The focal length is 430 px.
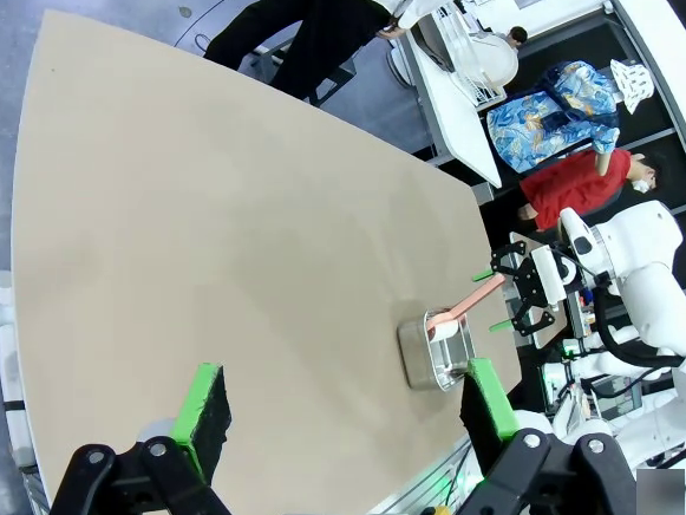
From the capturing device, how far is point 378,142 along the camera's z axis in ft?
2.65

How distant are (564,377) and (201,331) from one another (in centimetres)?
206.9

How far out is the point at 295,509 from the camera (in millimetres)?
396

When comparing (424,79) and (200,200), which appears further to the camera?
(424,79)

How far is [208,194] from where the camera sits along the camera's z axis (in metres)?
0.43

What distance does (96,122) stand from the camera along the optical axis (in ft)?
1.12

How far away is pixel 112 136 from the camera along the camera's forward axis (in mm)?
353

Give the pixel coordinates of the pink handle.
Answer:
[472, 301]

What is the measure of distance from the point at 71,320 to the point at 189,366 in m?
0.12

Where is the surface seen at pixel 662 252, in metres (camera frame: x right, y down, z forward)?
(0.467, -0.007, 0.503)

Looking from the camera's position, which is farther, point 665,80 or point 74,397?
point 665,80

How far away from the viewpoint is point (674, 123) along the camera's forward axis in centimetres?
306.3

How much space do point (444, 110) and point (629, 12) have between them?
12.703 feet

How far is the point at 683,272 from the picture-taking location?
3208 millimetres

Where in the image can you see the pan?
(437, 354)

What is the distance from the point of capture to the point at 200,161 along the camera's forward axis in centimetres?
43.7

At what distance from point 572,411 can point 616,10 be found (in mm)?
4170

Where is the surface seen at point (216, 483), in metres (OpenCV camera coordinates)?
(-0.114, 0.205, 0.340)

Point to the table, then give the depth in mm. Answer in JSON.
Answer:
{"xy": [346, 417], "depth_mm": 506}

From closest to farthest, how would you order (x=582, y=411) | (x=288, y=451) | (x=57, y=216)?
1. (x=57, y=216)
2. (x=288, y=451)
3. (x=582, y=411)
